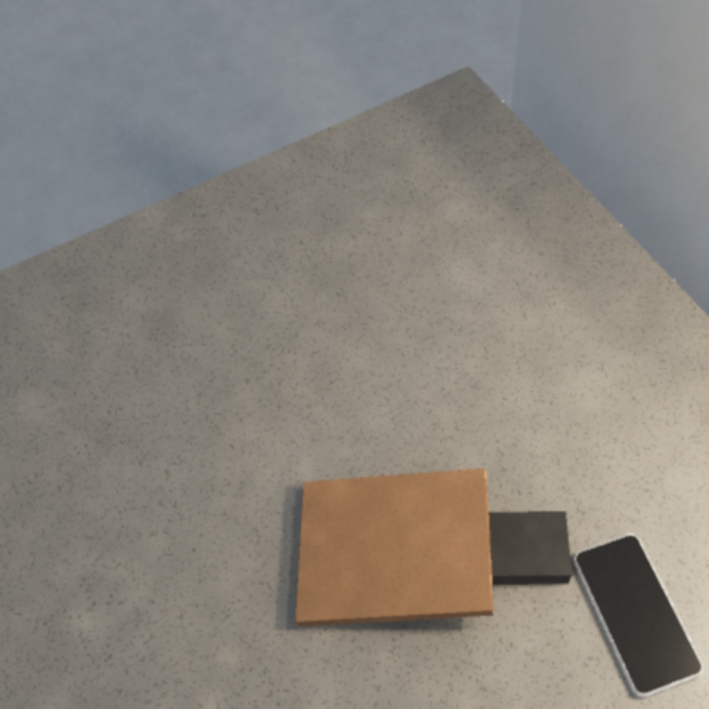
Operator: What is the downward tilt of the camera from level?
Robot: 57°
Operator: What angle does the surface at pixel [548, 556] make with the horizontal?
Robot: 0°
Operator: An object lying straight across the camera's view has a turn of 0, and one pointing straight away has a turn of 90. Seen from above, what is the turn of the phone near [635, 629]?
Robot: 72°
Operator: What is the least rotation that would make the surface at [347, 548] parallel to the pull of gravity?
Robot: 81°
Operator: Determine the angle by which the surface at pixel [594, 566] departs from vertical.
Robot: 90°
